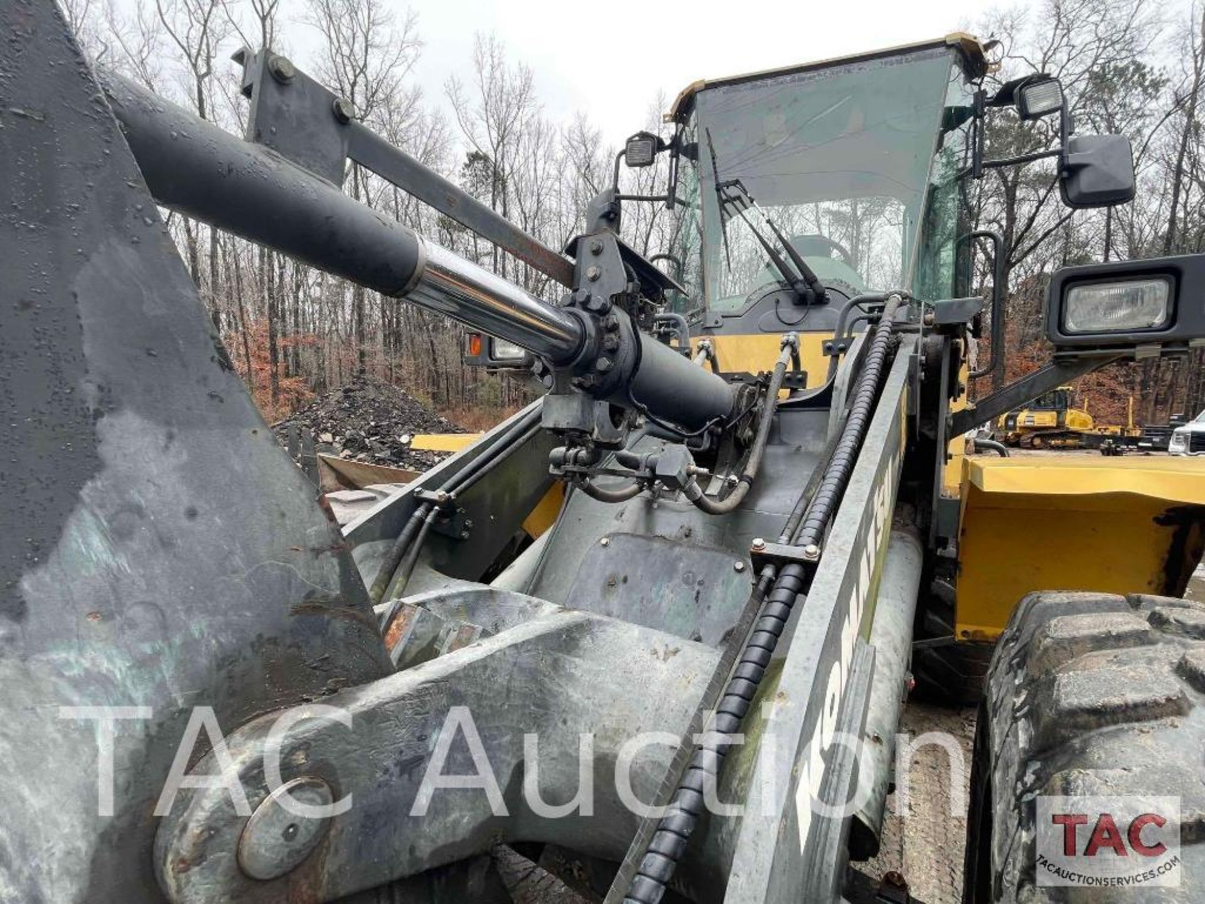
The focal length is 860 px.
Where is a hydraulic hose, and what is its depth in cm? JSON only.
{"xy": [851, 433], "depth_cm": 228.8}
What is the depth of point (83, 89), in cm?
124.6
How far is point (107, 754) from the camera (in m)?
1.23
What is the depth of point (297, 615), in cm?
144.3
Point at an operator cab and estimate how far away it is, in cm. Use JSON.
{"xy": [823, 187], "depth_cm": 402.0}
